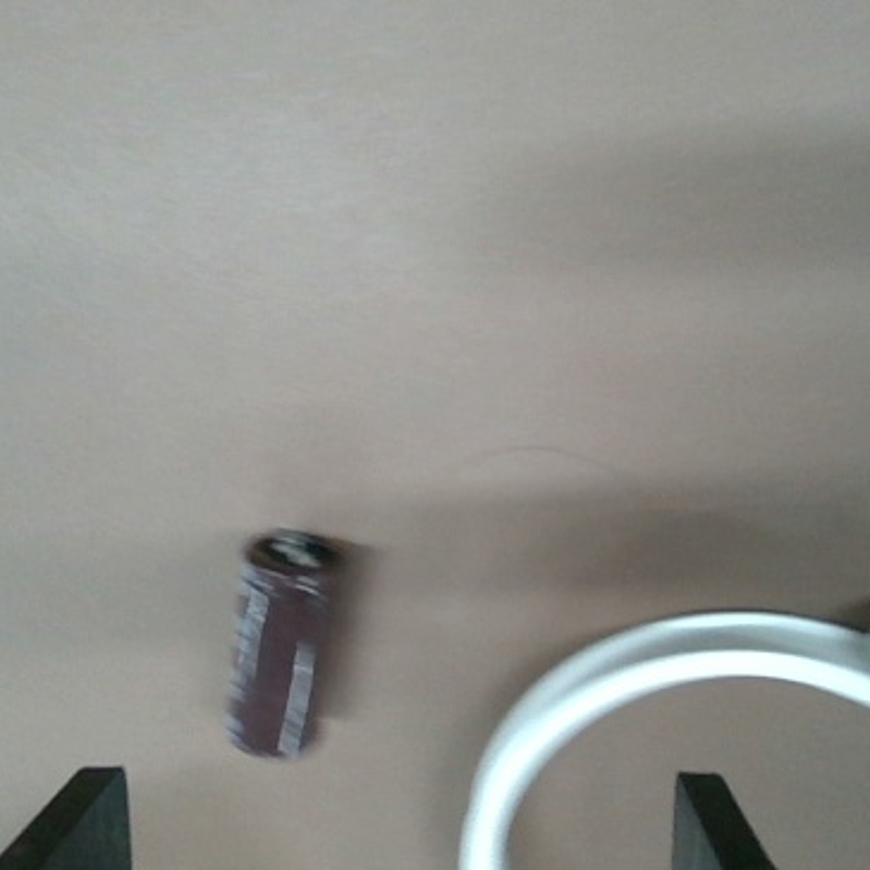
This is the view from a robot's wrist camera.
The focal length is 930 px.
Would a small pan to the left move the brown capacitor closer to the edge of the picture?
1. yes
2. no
2.
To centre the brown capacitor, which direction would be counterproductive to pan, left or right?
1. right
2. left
1.
